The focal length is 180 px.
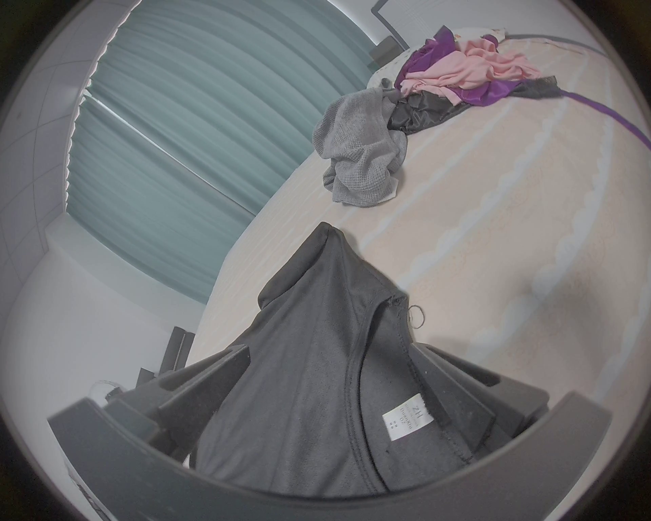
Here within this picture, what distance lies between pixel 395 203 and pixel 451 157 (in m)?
0.094

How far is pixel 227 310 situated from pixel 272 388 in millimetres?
404

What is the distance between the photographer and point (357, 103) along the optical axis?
0.720 ft

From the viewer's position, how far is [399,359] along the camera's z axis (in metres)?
0.107

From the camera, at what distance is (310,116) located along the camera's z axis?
1.070 meters

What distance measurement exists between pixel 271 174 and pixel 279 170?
0.259 ft

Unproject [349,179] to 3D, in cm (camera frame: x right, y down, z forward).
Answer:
(3.0, -10.1, 21.1)

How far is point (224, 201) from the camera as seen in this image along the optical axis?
4.529ft

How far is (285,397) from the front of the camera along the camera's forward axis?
15.8 centimetres

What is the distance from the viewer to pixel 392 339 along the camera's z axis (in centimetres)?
11.9

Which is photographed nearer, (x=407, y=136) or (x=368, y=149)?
(x=368, y=149)

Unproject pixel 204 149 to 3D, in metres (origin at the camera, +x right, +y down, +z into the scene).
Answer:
(-0.949, -0.863, 1.069)

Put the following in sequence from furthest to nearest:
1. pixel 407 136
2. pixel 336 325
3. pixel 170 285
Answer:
pixel 170 285
pixel 407 136
pixel 336 325

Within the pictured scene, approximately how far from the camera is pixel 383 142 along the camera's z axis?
223mm

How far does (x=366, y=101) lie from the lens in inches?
8.79

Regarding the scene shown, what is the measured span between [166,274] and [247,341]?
237.6cm

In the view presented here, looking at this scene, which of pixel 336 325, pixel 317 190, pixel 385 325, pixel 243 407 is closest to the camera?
pixel 385 325

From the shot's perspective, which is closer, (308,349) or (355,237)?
(308,349)

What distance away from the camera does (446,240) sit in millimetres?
131

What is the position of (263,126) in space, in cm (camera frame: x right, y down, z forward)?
(-45.5, -98.3, 105.9)

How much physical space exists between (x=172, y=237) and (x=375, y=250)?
2.149m

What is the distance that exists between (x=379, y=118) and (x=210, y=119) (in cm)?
141.8

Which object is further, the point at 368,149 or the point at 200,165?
the point at 200,165
